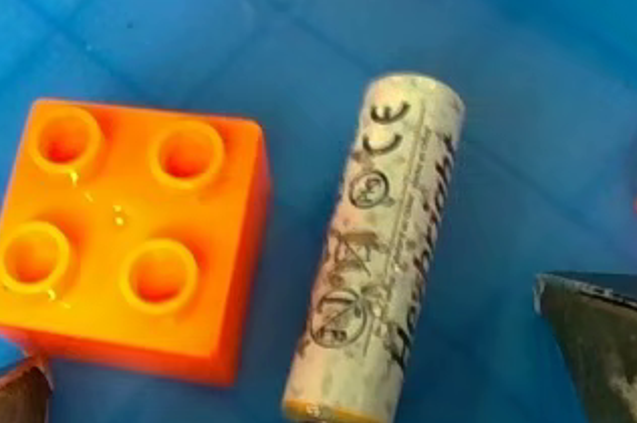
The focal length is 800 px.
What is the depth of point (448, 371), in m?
0.11
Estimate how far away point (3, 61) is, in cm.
13.4
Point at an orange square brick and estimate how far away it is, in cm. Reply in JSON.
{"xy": [125, 236], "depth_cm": 10.1}
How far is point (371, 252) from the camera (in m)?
0.10
